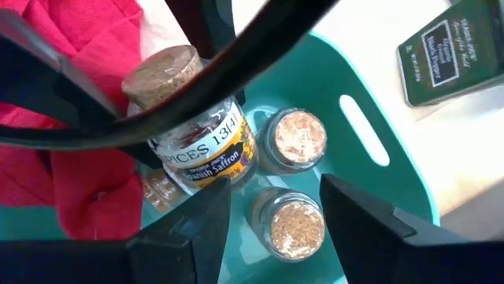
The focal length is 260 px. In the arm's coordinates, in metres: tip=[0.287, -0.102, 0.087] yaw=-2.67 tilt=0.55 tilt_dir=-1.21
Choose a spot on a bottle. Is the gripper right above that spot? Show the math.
Bottle: pixel (286, 218)
Where the gripper would land: (256, 187)
Error right in the picture ≈ 0.011 m
Error up in the picture ≈ -0.017 m
Picture right, in the arm's axes = (cos(yaw), sin(yaw)) = (cos(-2.67), sin(-2.67)) = (-0.891, -0.454)
Picture up, in the arm's axes = (-sin(yaw), cos(yaw)) = (0.454, -0.891)
Move = error right × picture right + error up × picture up = 0.011 × (-0.891, -0.454) + (-0.017) × (0.454, -0.891) = (-0.018, 0.010) m
New position = tip + move = (0.287, -0.102) + (-0.018, 0.010) = (0.269, -0.092) m
Length of the move = √((-0.018)² + 0.010²) = 0.021 m
Lined up (within 0.02 m)? 0.021 ≥ 0.02, so no
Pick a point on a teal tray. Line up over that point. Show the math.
Teal tray: pixel (307, 82)
Where the gripper would land: (256, 187)
Error right in the picture ≈ 0.029 m
Error up in the picture ≈ 0.068 m
Picture right, in the arm's axes = (cos(yaw), sin(yaw)) = (cos(-2.67), sin(-2.67)) = (-0.891, -0.454)
Picture up, in the arm's axes = (-sin(yaw), cos(yaw)) = (0.454, -0.891)
Move = error right × picture right + error up × picture up = 0.029 × (-0.891, -0.454) + 0.068 × (0.454, -0.891) = (0.005, -0.074) m
New position = tip + move = (0.287, -0.102) + (0.005, -0.074) = (0.292, -0.176) m
Length of the move = √(0.005² + (-0.074)²) = 0.074 m
Lined up before the move (within 0.02 m)? 0.074 ≥ 0.02, so no
